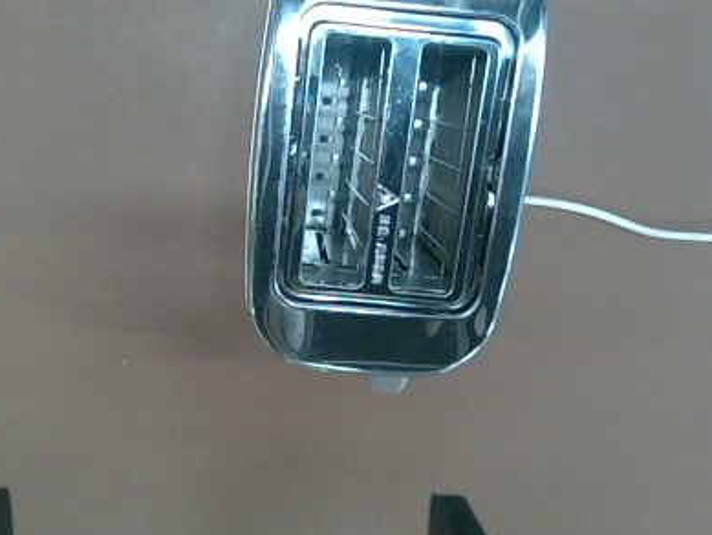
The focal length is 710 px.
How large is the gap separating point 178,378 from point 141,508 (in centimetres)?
13.2

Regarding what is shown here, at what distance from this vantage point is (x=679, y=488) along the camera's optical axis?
684mm

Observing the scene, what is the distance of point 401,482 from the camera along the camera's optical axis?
651 millimetres

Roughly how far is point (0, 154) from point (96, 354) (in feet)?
0.604

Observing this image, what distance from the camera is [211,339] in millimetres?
598

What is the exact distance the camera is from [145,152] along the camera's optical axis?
55.4cm

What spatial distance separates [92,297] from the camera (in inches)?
22.73

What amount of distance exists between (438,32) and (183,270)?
0.992 ft

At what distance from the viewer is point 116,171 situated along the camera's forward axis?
0.555 metres

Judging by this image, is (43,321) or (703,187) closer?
(43,321)

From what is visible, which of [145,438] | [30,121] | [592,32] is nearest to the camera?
[30,121]

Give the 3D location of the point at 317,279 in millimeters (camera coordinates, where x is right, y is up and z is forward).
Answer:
(-23, -7, 417)

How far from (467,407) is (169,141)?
343 millimetres

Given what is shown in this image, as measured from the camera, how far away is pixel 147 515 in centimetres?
63.2

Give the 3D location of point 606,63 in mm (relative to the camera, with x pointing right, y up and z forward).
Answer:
(196, 162, 580)

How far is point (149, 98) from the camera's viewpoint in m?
0.544

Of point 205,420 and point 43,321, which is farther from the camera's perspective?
point 205,420

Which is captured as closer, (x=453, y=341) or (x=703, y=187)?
(x=453, y=341)

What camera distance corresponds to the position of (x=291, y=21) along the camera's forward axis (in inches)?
14.68

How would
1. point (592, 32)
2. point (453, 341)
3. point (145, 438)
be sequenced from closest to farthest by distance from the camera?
point (453, 341) < point (592, 32) < point (145, 438)

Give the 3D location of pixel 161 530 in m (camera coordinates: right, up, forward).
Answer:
(-0.178, -0.241, 0.637)

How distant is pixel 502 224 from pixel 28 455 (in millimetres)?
462

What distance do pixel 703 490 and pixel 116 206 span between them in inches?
22.98
